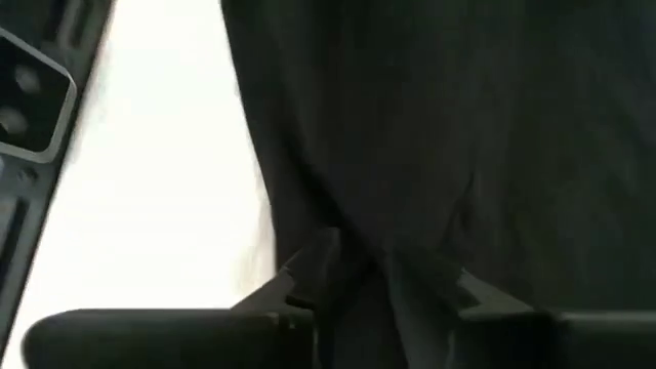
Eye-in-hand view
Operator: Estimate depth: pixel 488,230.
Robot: Around 15.1 centimetres
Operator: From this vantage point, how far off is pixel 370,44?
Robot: Around 17.2 centimetres
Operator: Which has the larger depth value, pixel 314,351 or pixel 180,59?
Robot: Pixel 180,59
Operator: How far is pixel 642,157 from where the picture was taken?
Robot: Around 16.1 centimetres
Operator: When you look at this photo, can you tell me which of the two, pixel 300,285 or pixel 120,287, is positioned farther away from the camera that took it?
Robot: Pixel 120,287
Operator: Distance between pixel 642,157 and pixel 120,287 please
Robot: Around 25.7 centimetres
